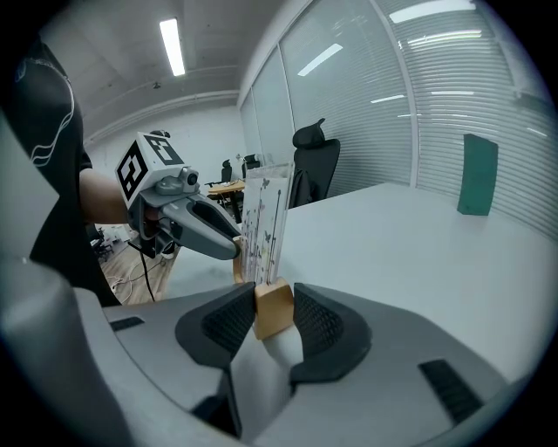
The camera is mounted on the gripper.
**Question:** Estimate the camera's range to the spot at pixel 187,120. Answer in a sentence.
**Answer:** The camera's distance to the spot at pixel 187,120 comes out to 2450 millimeters.

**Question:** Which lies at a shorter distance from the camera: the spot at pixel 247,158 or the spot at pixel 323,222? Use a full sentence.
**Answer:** In the comparison between the spot at pixel 247,158 and the spot at pixel 323,222, the closer to the camera is the spot at pixel 323,222.

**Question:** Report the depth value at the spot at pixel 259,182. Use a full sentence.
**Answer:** The range from the camera to the spot at pixel 259,182 is 121 millimeters.

